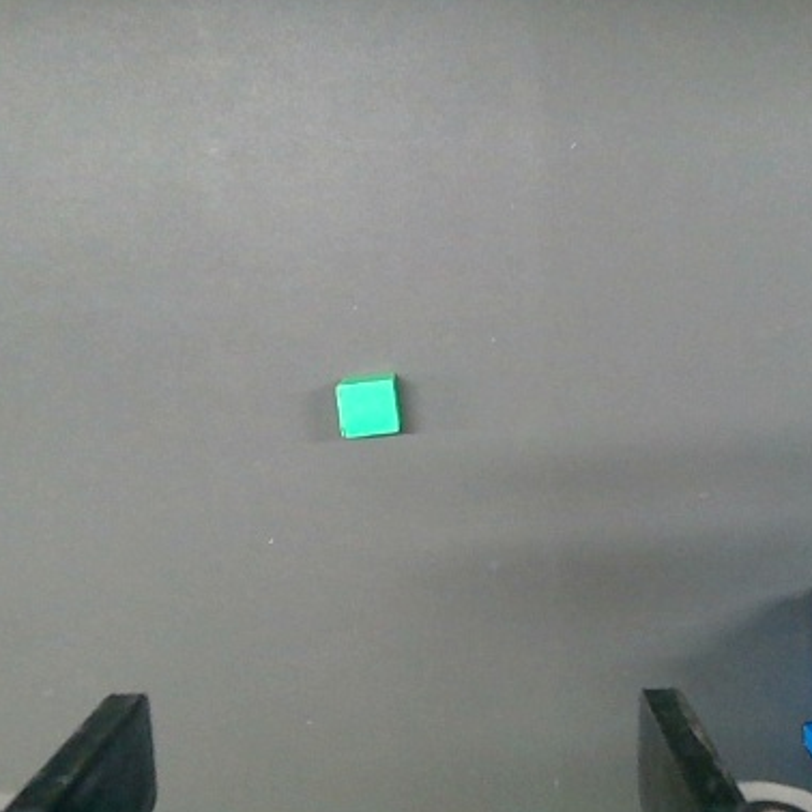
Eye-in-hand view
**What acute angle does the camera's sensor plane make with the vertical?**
79°

